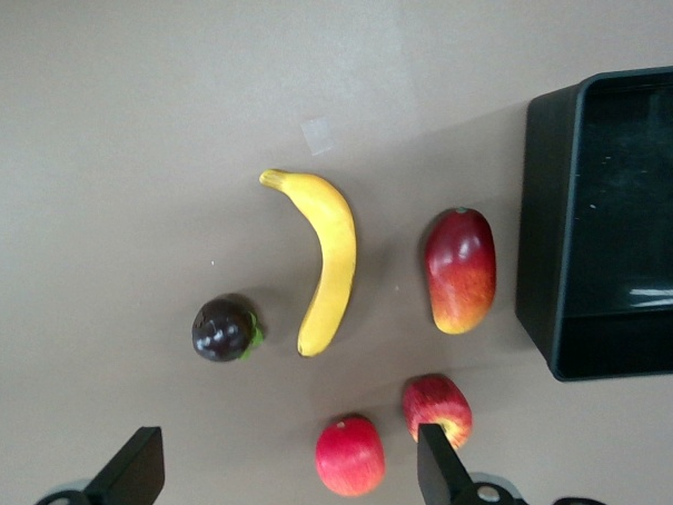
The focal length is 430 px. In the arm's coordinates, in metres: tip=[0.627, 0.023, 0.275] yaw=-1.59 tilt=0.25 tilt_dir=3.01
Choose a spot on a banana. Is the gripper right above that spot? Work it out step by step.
Banana: at (315, 197)
Spot straight below the gripper: (317, 241)
Gap right in the image ≈ 0.001 m
Gap up in the image ≈ 0.049 m
Image right, in the arm's axes = (cos(yaw), sin(yaw)) = (cos(-1.59), sin(-1.59)) = (-0.019, -1.000)
Image up, in the arm's axes = (-sin(yaw), cos(yaw)) = (1.000, -0.019)
Move = gap right * image right + gap up * image up = 0.001 * (-0.019, -1.000) + 0.049 * (1.000, -0.019) = (0.049, -0.002) m
New position = tip + move = (0.627, 0.023) + (0.049, -0.002) = (0.676, 0.021) m
Distance to move = sqrt(0.049^2 + (-0.002)^2) = 0.049 m
Lined up (within 0.02 m)? 0.049 >= 0.02, so no
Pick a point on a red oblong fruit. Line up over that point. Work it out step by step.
Red oblong fruit: at (458, 245)
Spot straight below the gripper: (317, 241)
Gap right in the image ≈ 0.125 m
Gap up in the image ≈ 0.008 m
Image right, in the arm's axes = (cos(yaw), sin(yaw)) = (cos(-1.59), sin(-1.59)) = (-0.019, -1.000)
Image up, in the arm's axes = (-sin(yaw), cos(yaw)) = (1.000, -0.019)
Move = gap right * image right + gap up * image up = 0.125 * (-0.019, -1.000) + 0.008 * (1.000, -0.019) = (0.006, -0.125) m
New position = tip + move = (0.627, 0.023) + (0.006, -0.125) = (0.633, -0.102) m
Distance to move = sqrt(0.006^2 + (-0.125)^2) = 0.125 m
Lined up before the move (within 0.02 m)? 0.125 >= 0.02, so no
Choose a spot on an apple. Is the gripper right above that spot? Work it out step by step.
Apple: at (350, 464)
Spot straight below the gripper: (317, 241)
Gap right in the image ≈ 0.032 m
Gap up in the image ≈ -0.219 m
Image right, in the arm's axes = (cos(yaw), sin(yaw)) = (cos(-1.59), sin(-1.59)) = (-0.019, -1.000)
Image up, in the arm's axes = (-sin(yaw), cos(yaw)) = (1.000, -0.019)
Move = gap right * image right + gap up * image up = 0.032 * (-0.019, -1.000) + (-0.219) * (1.000, -0.019) = (-0.220, -0.028) m
New position = tip + move = (0.627, 0.023) + (-0.220, -0.028) = (0.407, -0.005) m
Distance to move = sqrt((-0.220)^2 + (-0.028)^2) = 0.222 m
Lined up (within 0.02 m)? 0.222 >= 0.02, so no
